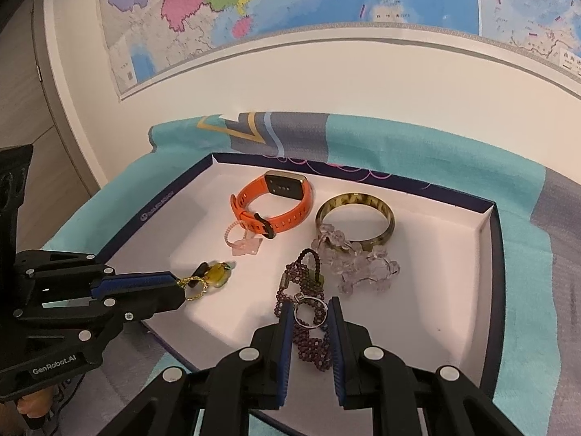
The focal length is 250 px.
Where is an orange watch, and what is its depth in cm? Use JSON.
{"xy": [279, 183], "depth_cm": 22.0}
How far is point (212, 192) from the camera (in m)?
0.26
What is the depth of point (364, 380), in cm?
7.1
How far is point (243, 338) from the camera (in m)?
0.14
